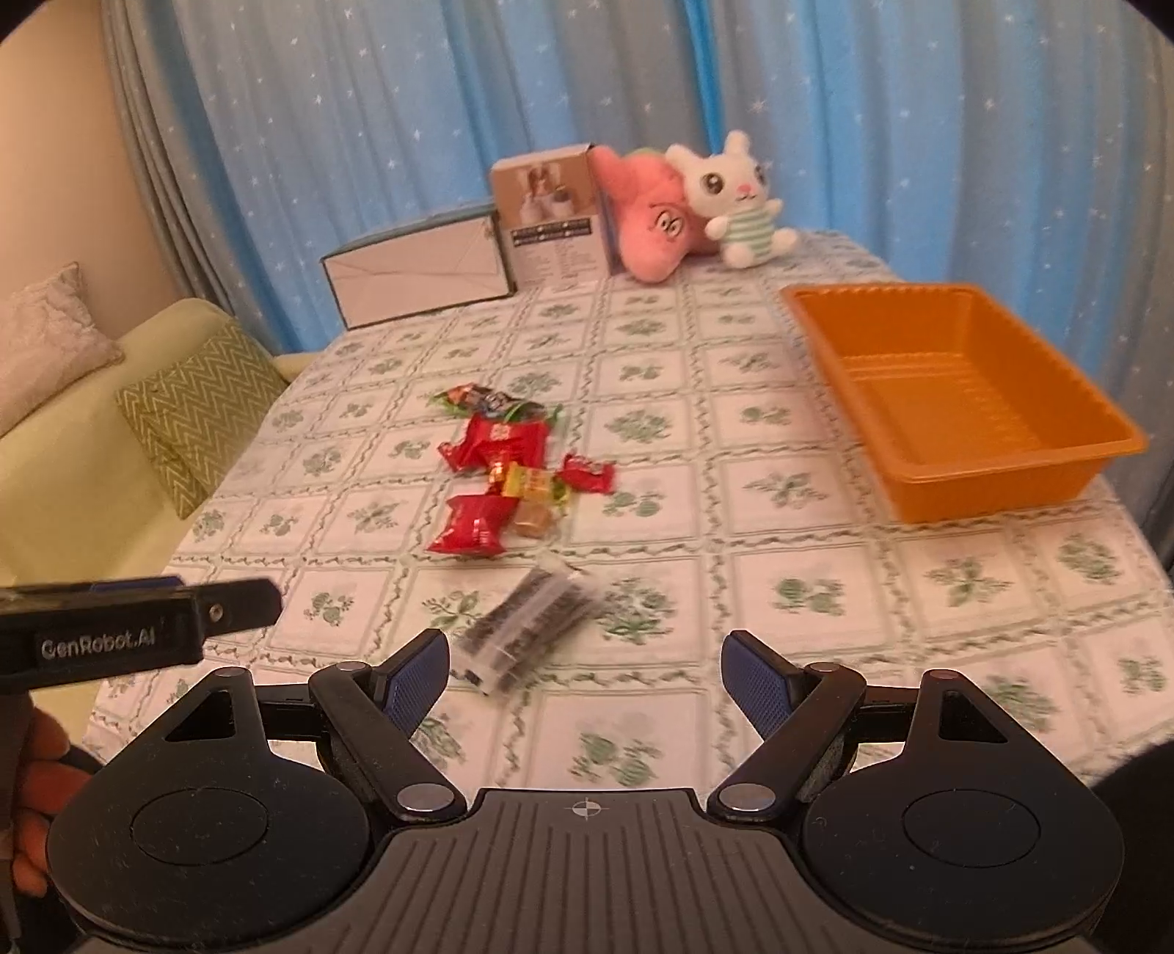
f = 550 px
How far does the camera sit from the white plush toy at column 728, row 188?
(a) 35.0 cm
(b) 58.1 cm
b
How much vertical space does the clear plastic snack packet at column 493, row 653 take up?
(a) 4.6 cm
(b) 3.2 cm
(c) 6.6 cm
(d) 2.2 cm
d
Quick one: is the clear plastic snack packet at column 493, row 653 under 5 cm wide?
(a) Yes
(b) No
a
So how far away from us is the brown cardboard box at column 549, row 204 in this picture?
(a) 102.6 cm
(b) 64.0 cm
b
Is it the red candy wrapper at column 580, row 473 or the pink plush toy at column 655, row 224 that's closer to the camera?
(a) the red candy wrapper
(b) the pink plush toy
a
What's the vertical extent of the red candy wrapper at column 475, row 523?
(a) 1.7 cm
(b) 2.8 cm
b
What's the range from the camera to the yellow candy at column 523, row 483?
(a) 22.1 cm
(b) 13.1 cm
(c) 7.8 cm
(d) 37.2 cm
d
